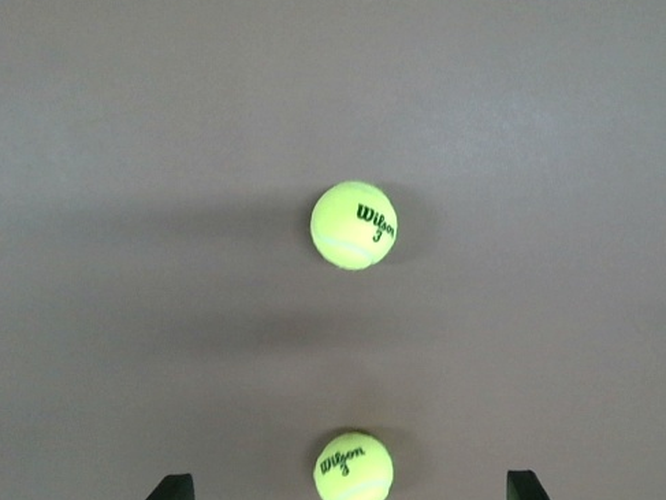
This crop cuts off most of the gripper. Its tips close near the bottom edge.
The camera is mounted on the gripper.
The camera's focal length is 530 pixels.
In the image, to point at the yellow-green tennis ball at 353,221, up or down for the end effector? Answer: up
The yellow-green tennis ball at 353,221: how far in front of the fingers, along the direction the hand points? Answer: approximately 23.7 cm
